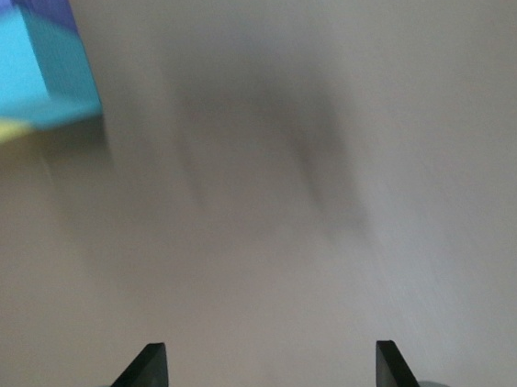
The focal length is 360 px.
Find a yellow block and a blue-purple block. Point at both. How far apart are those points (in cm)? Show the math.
Yellow block: at (11, 128), depth ≈ 30.4 cm
Blue-purple block: at (48, 87), depth ≈ 25.1 cm
Offset in the image plane ≈ 7.1 cm
Depth offset = 30.4 - 25.1 = 5.3 cm
Distance = sqrt(offset in the image plane^2 + depth offset^2) = sqrt(7.1^2 + 5.3^2) = 8.9 cm
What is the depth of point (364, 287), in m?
0.304
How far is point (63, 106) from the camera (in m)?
0.281
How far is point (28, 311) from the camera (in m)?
0.340
